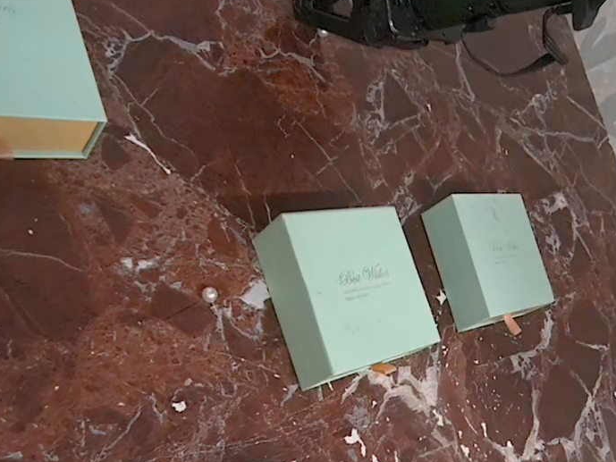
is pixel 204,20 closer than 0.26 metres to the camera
no
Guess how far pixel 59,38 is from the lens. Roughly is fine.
about 32 centimetres
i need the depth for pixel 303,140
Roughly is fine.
about 43 centimetres
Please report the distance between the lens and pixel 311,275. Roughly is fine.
about 35 centimetres
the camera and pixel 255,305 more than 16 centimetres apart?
yes
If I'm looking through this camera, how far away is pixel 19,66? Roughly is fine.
about 31 centimetres
